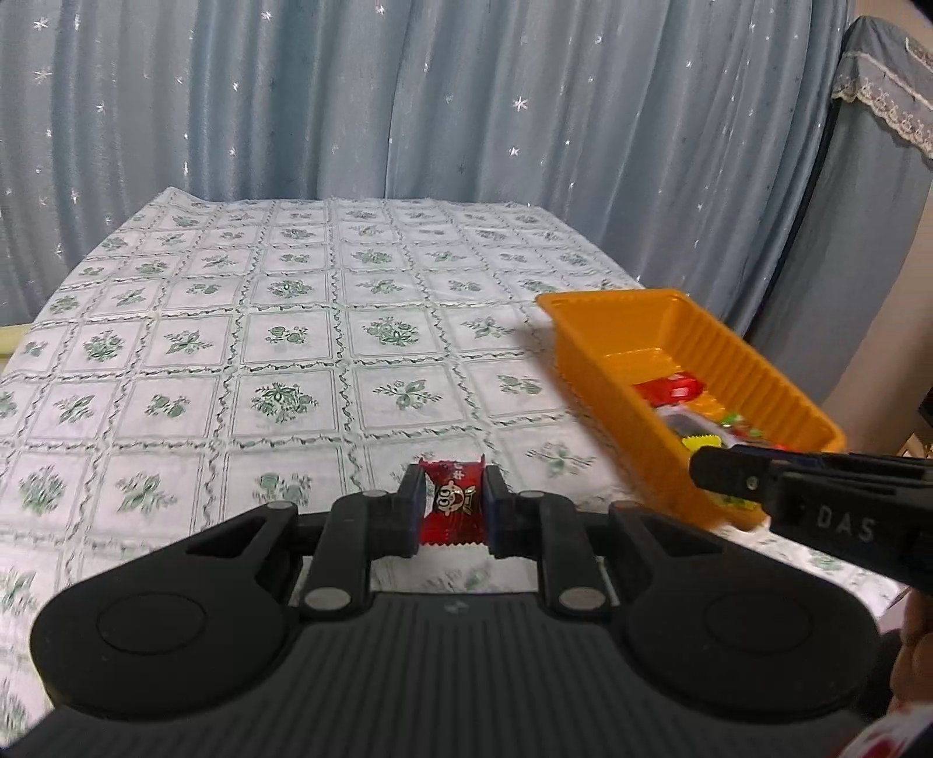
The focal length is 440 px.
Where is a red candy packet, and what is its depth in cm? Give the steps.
Position in the image: (453, 503)
Edge pixels: (452, 461), (452, 545)
Apparent span = 545 − 461 = 84 px
Actual span ≈ 2.9 cm
Distance from the camera = focal length × actual span / apparent span = 440 × 2.9 / 84 = 15.2 cm
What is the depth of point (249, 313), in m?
0.410
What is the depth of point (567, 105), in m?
0.804
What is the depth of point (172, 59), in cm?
50.4
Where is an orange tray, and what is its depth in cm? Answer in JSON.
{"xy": [589, 356], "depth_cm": 33.1}
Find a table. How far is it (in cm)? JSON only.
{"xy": [280, 327], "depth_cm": 40.3}
